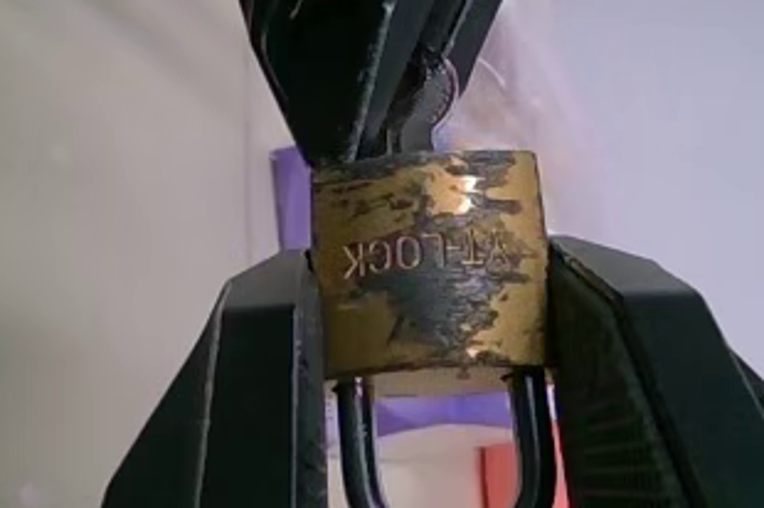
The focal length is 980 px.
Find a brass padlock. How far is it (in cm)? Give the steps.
Location: (432, 245)
Endpoints: (427, 153), (436, 392)
Apparent span = sqrt((436 - 427)^2 + (392 - 153)^2) = 239 px
Actual span: about 2.5 cm
Depth = focal length * actual span / apparent span = 980 * 2.5 / 239 = 10.3 cm
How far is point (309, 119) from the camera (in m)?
0.112
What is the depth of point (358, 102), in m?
0.110
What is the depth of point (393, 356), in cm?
9.3
